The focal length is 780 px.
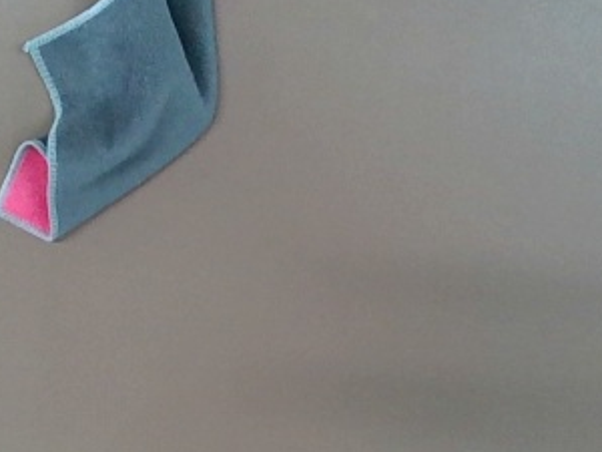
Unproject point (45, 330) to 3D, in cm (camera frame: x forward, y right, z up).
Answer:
(58.1, -19.9, -8.1)

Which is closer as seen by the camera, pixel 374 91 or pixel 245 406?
pixel 374 91

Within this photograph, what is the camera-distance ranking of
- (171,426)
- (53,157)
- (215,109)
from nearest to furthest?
1. (53,157)
2. (215,109)
3. (171,426)

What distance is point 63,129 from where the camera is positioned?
0.530 m

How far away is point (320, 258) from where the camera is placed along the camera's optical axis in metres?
0.600

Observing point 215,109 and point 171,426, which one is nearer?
point 215,109

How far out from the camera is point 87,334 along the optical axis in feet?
1.924

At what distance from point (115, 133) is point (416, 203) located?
9.04 inches

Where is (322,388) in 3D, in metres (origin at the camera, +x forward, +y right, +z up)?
(0.622, 0.016, -0.130)

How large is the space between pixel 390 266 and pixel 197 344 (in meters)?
0.160

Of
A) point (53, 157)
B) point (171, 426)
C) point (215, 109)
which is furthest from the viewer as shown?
point (171, 426)

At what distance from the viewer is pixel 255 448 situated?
2.053 ft

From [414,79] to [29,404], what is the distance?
0.386 m

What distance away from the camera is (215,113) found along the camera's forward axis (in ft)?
1.861

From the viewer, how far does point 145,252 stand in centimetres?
58.1

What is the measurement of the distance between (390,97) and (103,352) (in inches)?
11.39

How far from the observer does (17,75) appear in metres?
0.541

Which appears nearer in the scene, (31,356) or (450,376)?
(31,356)

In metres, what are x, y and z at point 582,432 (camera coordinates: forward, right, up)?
(0.662, 0.227, -0.169)

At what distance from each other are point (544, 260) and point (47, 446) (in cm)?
41.8

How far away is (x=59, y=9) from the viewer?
537 mm

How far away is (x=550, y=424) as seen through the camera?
65.6cm

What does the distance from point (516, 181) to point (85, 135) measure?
1.046ft
